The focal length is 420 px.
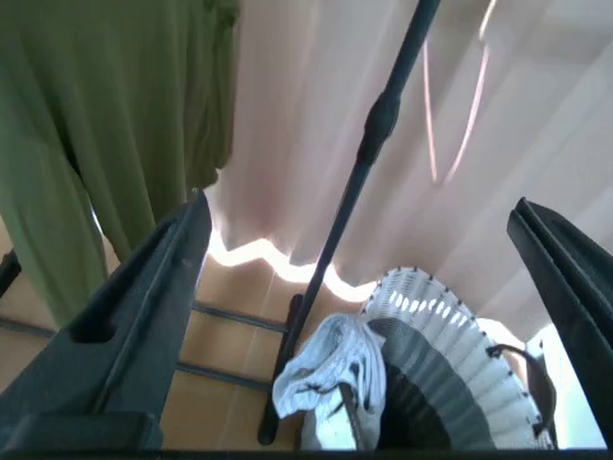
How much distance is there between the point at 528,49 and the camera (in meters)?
0.675

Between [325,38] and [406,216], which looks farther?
[406,216]

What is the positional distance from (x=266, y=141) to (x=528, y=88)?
51.4 centimetres

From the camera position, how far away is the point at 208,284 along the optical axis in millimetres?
1121

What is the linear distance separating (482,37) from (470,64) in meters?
0.051

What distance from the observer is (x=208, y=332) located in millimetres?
1054

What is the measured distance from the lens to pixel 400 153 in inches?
34.87

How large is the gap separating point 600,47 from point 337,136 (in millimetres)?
479

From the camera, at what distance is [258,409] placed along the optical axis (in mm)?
986

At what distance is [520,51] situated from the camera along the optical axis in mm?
681

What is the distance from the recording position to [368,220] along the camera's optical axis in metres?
1.064

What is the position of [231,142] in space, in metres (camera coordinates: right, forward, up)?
(-0.155, 0.877, 0.182)

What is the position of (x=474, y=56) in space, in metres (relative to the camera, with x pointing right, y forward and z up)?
(0.288, 0.696, 0.298)

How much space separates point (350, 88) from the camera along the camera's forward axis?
755 millimetres

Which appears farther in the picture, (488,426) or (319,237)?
(319,237)

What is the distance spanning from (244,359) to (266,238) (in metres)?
0.321

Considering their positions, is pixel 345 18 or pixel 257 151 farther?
pixel 257 151

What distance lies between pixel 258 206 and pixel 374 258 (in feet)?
1.227

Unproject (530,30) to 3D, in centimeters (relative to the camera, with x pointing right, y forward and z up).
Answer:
(36.3, 64.8, 32.4)

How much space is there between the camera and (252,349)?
1058mm

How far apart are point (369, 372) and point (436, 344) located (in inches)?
10.68
